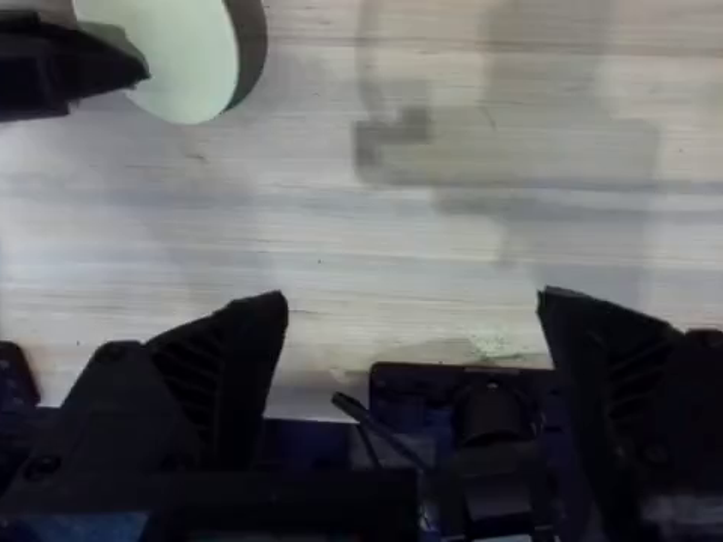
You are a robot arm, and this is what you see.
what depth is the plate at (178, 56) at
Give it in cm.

I'd say 34.0 cm.

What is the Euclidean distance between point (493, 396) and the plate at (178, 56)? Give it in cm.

Looks like 32.0 cm.

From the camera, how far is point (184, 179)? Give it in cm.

It's 39.9 cm away.

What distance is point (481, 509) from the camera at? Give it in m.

Somewhere near 0.320 m.

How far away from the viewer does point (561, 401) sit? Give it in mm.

The camera is 437 mm from point (561, 401).

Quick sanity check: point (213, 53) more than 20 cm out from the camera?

yes

